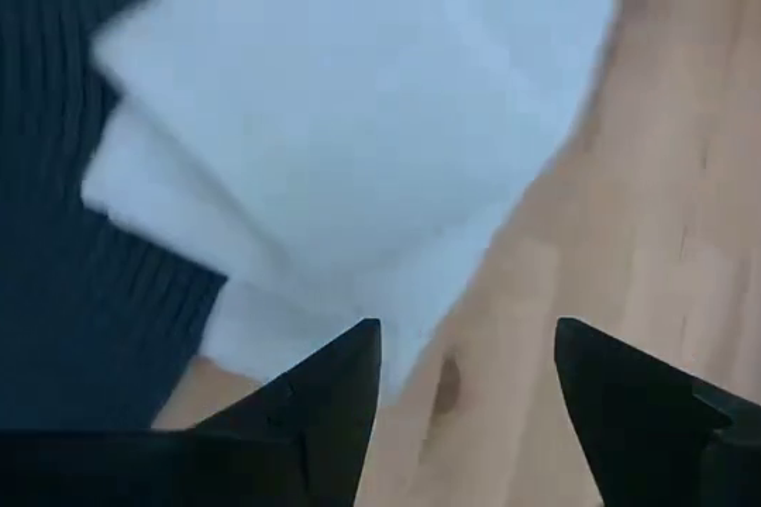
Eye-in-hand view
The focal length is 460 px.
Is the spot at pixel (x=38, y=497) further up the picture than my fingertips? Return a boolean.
False

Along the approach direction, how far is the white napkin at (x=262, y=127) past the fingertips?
About 2.2in

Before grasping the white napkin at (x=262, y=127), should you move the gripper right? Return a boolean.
False

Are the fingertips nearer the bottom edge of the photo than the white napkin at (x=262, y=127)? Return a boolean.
True

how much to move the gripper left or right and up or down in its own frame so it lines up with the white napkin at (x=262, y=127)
Left 2.4in, up 1.7in

